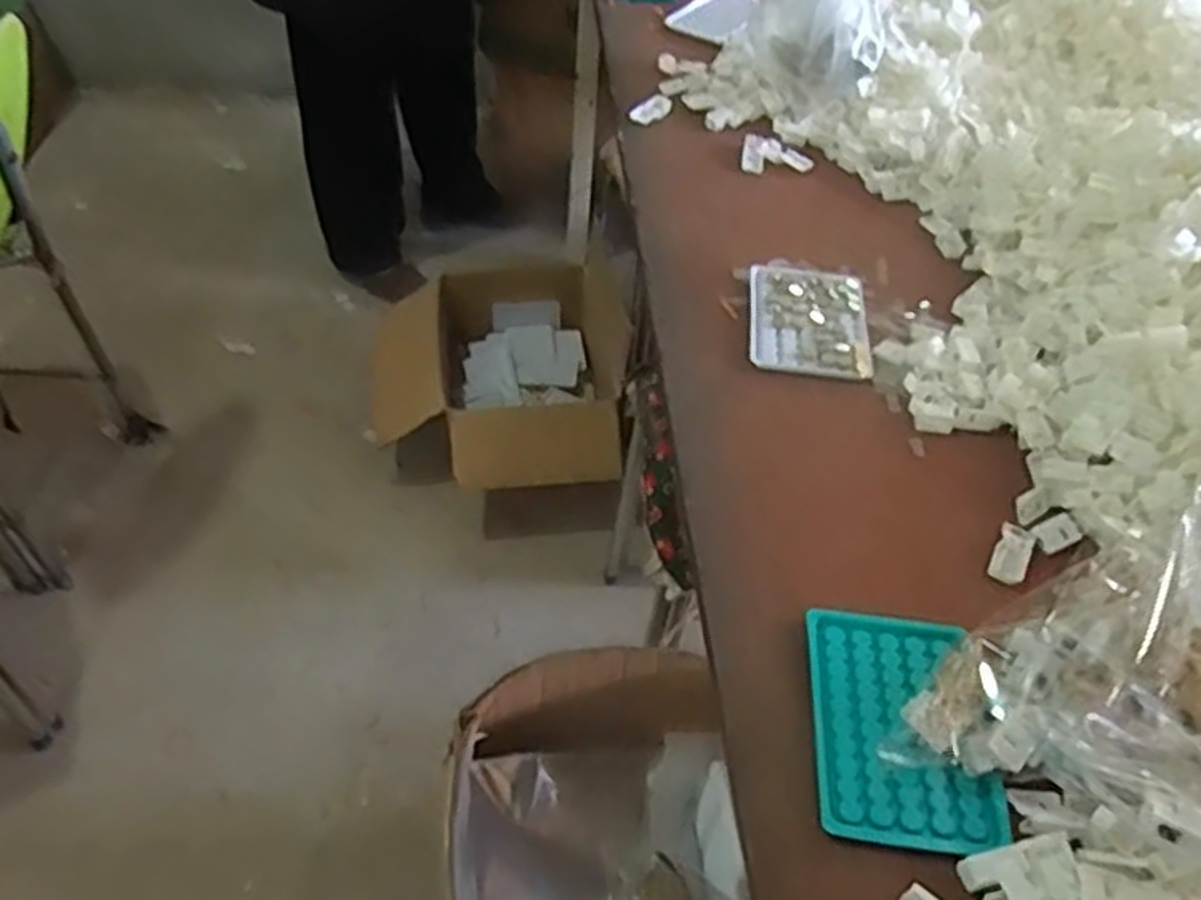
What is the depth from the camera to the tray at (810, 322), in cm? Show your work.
Opposite edges: (748, 322), (867, 323)
True size across the line of sight ≈ 9.6 cm
Size in the image = √((867 - 748)² + (323 - 322)²) = 119 px
Focal length ≈ 900 px
Distance from the camera = focal length · true size / size in the image = 900 · 9.6 / 119 = 72.6 cm
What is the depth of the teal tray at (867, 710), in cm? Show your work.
Opposite edges: (913, 620), (913, 851)
True size across the line of sight ≈ 12.5 cm
Size in the image = 851 - 620 = 231 px
Distance from the camera = focal length · true size / size in the image = 900 · 12.5 / 231 = 48.7 cm
